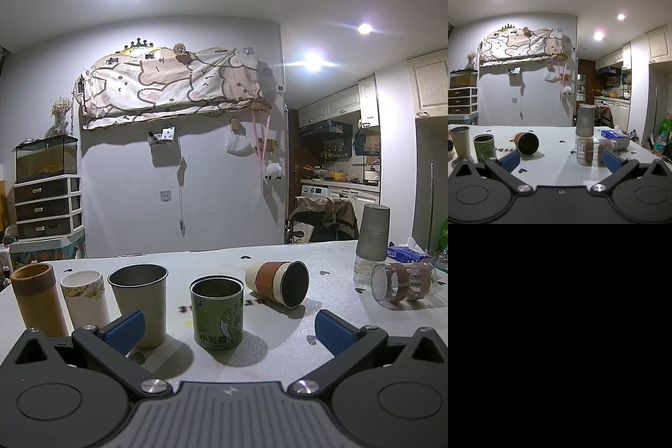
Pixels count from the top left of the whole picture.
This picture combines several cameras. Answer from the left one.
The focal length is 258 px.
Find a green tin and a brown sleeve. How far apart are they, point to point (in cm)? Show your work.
Green tin: pixel (217, 317), depth ≈ 31.7 cm
Brown sleeve: pixel (268, 280), depth ≈ 43.2 cm
Gap across the image ≈ 8.9 cm
Depth gap = 43.2 − 31.7 = 11.5 cm
Total distance = √(gap across the image² + depth gap²) = √(8.9² + 11.5²) = 14.5 cm
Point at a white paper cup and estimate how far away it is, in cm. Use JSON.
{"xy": [85, 298], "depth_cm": 29.5}
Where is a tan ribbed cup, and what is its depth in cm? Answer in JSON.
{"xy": [37, 298], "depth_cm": 27.2}
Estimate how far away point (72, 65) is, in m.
0.94
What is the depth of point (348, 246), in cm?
79.4
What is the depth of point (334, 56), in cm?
144.7
